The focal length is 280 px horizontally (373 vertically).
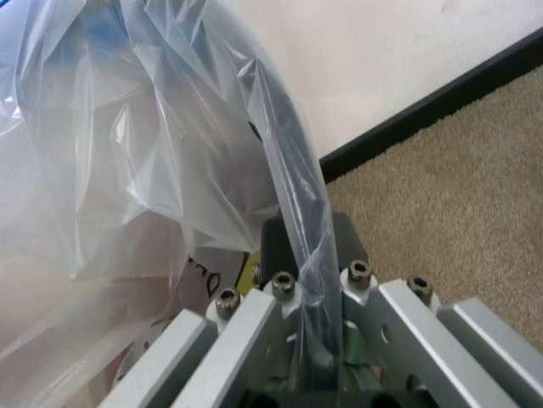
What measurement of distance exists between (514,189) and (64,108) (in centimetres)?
51.7

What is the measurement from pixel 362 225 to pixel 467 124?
8.37 inches

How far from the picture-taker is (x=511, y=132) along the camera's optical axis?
1.370 feet

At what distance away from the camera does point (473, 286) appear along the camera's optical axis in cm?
36.3

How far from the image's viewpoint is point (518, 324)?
325 mm

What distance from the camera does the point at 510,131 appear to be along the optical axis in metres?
0.42

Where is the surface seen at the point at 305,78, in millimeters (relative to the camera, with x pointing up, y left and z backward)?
(143, -55, -414)

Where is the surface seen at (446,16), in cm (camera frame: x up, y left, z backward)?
(19.9, -25.1, -38.3)

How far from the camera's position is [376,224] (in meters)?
0.46

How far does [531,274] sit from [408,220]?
151mm

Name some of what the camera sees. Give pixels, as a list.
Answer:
- bag film (293, 170)

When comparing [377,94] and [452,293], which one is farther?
[377,94]

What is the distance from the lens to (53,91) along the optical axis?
151 mm

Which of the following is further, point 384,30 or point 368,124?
point 368,124

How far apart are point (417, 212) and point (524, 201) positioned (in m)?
0.13

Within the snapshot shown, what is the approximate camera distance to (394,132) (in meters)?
0.49

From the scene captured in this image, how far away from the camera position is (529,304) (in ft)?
1.08

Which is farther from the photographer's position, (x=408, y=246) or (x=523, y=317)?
(x=408, y=246)
